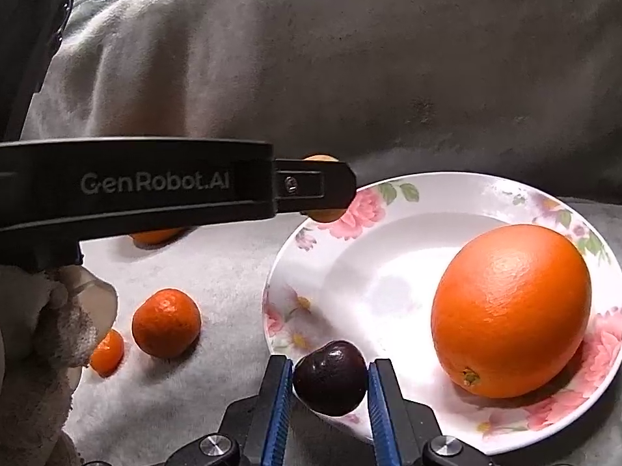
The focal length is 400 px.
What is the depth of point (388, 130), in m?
0.275
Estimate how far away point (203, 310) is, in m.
0.238
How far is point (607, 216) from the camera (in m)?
0.227
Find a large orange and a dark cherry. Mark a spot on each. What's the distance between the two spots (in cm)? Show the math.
Large orange: at (512, 310), depth ≈ 12.5 cm
Dark cherry: at (330, 378), depth ≈ 11.5 cm
Difference in the image plane ≈ 6.5 cm
Depth difference = 12.5 − 11.5 = 1.0 cm
Total distance = √(difference in the image plane² + depth difference²) = √(6.5² + 1.0²) = 6.6 cm
